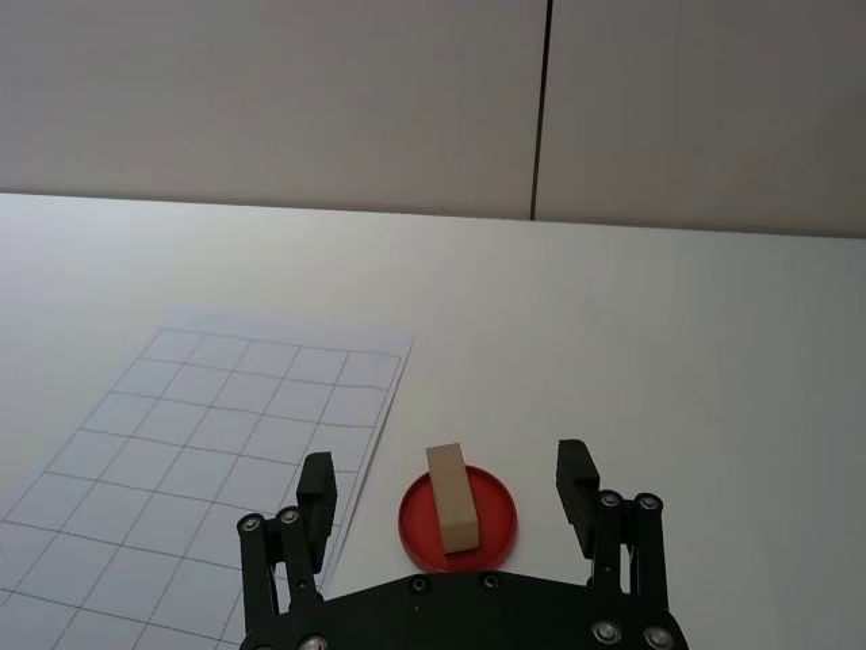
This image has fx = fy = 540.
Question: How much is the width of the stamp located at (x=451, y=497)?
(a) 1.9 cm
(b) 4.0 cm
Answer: a

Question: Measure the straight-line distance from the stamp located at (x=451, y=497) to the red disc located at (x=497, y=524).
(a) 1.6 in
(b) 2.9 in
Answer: a

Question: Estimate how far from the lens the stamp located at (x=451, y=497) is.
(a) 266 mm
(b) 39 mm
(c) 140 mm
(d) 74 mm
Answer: a

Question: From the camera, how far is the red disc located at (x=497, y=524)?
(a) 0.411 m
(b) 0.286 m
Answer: b

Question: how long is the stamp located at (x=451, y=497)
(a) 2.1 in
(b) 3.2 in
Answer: a

